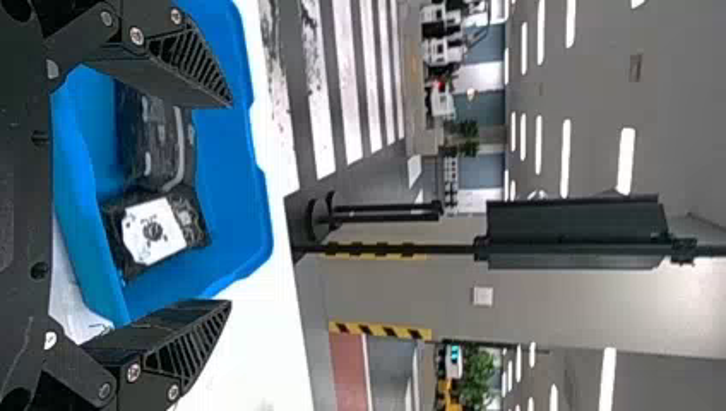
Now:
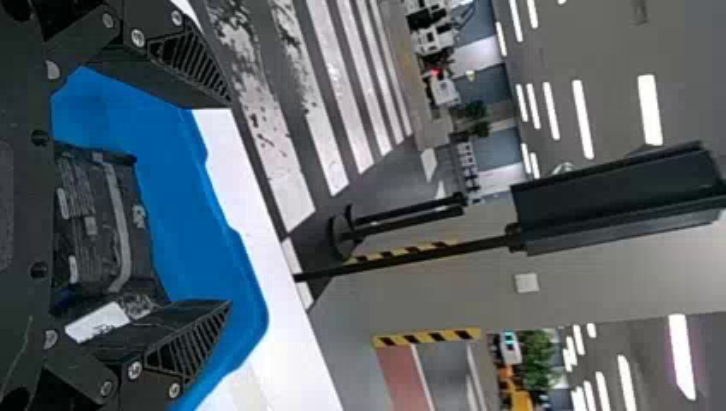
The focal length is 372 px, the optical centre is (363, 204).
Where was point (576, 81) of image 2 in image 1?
[567, 120]
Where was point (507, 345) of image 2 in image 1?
[452, 358]
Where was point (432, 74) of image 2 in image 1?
[434, 85]
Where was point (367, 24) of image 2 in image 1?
[383, 22]
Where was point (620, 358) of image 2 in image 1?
[553, 388]
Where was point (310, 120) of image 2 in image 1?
[312, 102]
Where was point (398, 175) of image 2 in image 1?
[382, 174]
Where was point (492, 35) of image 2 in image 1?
[499, 60]
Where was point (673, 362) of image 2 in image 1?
[598, 397]
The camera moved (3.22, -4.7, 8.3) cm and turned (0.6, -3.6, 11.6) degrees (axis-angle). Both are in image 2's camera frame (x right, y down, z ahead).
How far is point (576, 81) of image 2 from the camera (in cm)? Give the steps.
In image 1: (567, 120)
Lens distortion: small
Without the rotation = (567, 120) rotated by (-0.6, 3.6, -11.6) degrees = (576, 78)
Disparity in y = 78 - 81 = -3 px, too small to triangulate
Depth by eye ≈ 567.6 cm
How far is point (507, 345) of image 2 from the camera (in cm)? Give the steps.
In image 1: (452, 358)
Lens distortion: small
Without the rotation = (452, 358) rotated by (-0.6, 3.6, -11.6) degrees = (508, 342)
Disparity in y = 342 - 345 = -3 px, too small to triangulate
Depth by eye ≈ 928.5 cm
